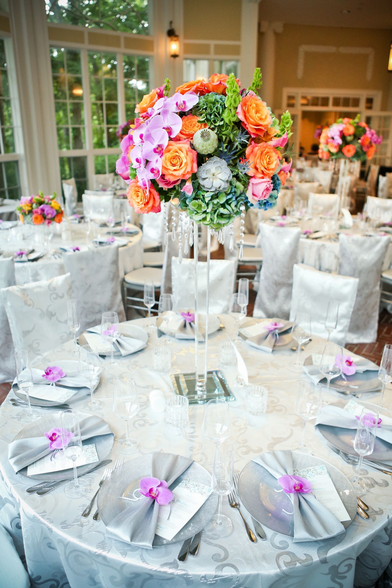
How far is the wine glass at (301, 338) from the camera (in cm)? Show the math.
Edges: (300, 312), (300, 365)
Physical size ≈ 23.1 cm
Size in pixels = 365 - 312 = 53 px
Focal length ≈ 450 px
Distance from the camera = focal length × physical size / size in pixels = 450 × 23.1 / 53 = 196.1 cm
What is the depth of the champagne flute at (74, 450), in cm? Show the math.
Edges: (72, 413), (77, 497)
Physical size ≈ 23.6 cm
Size in pixels = √((77 - 72)² + (497 - 413)²) = 84 px
Distance from the camera = focal length × physical size / size in pixels = 450 × 23.6 / 84 = 126.4 cm
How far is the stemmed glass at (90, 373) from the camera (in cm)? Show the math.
Edges: (87, 350), (92, 411)
Physical size ≈ 21.3 cm
Size in pixels = √((92 - 87)² + (411 - 350)²) = 61 px
Distance from the camera = focal length × physical size / size in pixels = 450 × 21.3 / 61 = 157.1 cm
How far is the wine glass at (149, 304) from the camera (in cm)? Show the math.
Edges: (147, 281), (151, 330)
Physical size ≈ 24.9 cm
Size in pixels = √((151 - 147)² + (330 - 281)²) = 49 px
Distance from the camera = focal length × physical size / size in pixels = 450 × 24.9 / 49 = 228.7 cm
